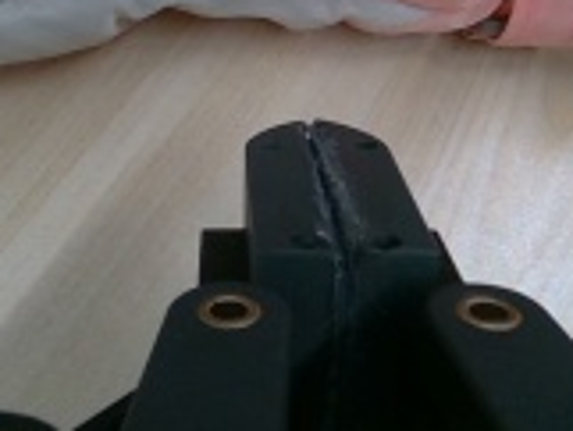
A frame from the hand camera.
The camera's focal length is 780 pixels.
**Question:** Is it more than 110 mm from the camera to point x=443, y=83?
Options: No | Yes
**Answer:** Yes

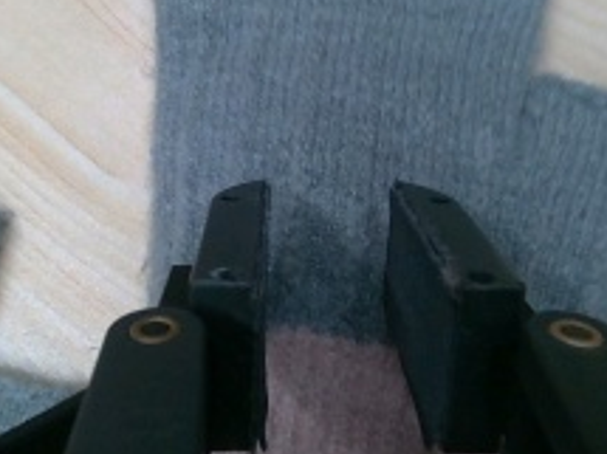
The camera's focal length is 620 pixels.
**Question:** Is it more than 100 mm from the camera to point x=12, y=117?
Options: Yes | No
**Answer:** Yes

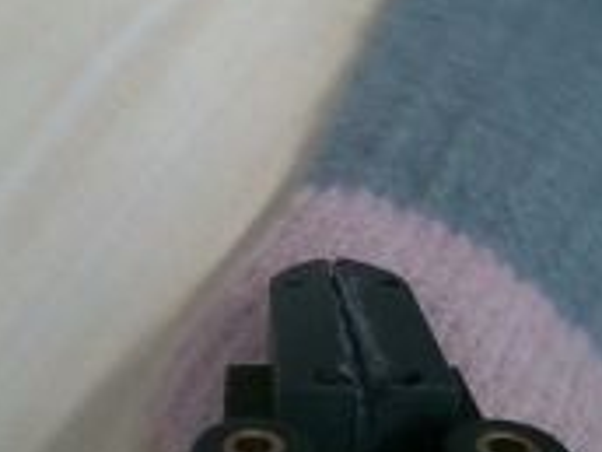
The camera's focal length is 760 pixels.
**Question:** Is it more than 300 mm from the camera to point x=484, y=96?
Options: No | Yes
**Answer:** No

